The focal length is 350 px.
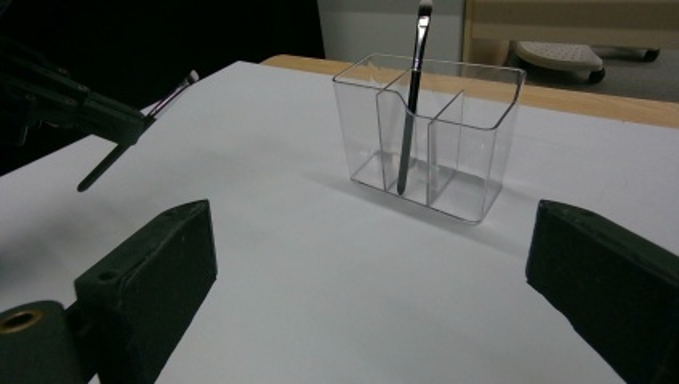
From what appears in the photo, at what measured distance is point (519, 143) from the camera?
0.34 metres

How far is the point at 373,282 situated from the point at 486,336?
7.7 centimetres

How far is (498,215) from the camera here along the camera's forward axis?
27.2cm

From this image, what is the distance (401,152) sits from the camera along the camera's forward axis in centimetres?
27.0

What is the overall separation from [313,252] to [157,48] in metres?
1.35

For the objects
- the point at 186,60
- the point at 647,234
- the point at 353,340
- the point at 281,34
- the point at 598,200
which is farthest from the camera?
the point at 281,34

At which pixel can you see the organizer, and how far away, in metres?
[429, 133], 0.242 metres

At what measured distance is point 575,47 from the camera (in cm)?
160.1

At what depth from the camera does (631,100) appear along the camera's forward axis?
397mm

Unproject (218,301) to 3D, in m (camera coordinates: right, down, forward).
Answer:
(-0.087, 0.079, 0.251)

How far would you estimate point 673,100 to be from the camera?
134.7cm

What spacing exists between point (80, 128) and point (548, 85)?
5.955 ft

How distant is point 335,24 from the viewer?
168.0cm

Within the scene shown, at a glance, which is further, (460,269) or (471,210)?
(471,210)

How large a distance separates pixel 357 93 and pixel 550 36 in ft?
4.29

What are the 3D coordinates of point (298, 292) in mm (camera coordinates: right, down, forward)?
(-28, 71, 247)

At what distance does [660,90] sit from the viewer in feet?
4.63

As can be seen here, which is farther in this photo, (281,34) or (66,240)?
(281,34)
